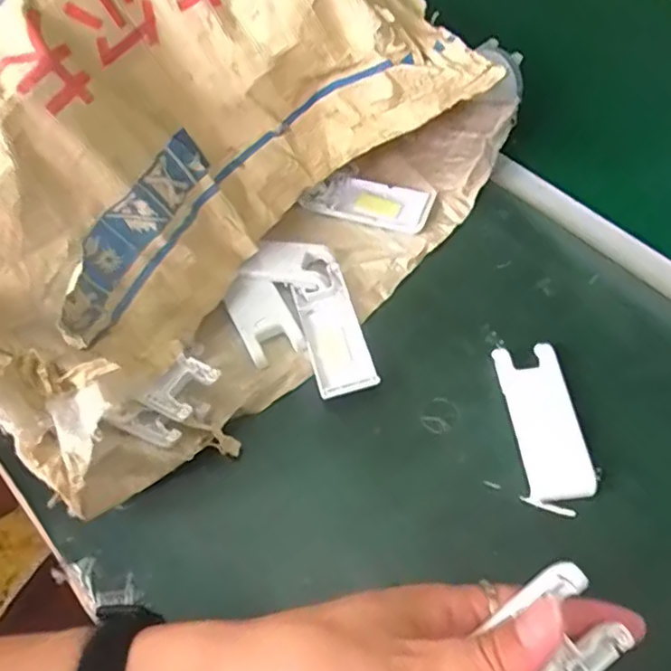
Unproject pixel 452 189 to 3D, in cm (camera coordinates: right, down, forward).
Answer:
(9.3, -11.5, 49.3)

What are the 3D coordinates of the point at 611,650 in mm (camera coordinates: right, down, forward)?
(109, 125, 247)

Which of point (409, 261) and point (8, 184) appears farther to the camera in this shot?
point (409, 261)

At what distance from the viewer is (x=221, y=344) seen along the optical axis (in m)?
0.446

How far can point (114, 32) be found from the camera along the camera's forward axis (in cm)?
40.5

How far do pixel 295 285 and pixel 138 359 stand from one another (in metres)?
0.122

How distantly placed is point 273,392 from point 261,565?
11.1 centimetres

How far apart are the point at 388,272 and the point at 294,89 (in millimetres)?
145

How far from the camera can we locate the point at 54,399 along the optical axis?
0.356 metres

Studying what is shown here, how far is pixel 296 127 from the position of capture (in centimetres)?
44.8

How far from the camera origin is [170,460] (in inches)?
15.32

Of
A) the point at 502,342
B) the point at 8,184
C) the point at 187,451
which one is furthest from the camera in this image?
the point at 502,342

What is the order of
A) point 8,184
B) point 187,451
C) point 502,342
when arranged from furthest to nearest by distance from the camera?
point 502,342 > point 187,451 > point 8,184

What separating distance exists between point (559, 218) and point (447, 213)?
0.288ft

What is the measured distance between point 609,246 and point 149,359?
33.9 cm

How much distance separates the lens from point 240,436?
40.4 centimetres

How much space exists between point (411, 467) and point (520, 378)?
95 millimetres

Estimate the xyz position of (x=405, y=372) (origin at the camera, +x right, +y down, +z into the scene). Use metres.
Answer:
(0.048, 0.025, 0.426)

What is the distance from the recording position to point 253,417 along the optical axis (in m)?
0.410

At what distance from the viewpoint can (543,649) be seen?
0.215m

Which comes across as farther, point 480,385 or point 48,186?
point 480,385

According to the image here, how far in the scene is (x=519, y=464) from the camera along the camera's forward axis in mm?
385

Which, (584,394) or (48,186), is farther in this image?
(584,394)
